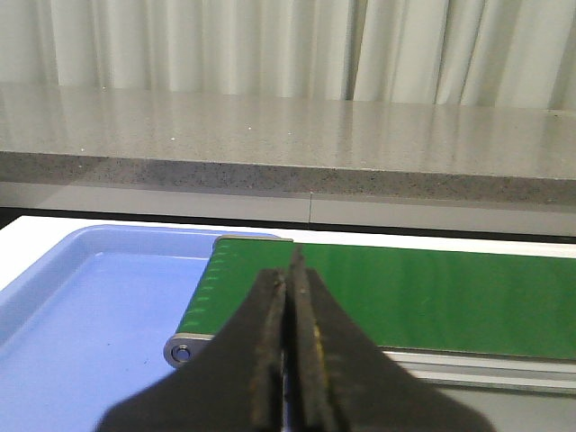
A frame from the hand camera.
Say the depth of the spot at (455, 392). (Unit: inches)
I'd say 12.8 in.

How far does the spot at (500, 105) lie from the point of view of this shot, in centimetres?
The camera is 118.0 cm from the spot at (500, 105).

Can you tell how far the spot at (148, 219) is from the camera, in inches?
25.6 in from the camera.

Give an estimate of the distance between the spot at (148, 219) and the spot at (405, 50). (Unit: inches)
My estimate is 31.5 in.

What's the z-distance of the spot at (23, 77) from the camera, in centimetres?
Estimated at 116.0 cm.

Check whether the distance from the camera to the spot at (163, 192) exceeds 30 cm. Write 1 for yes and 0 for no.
1

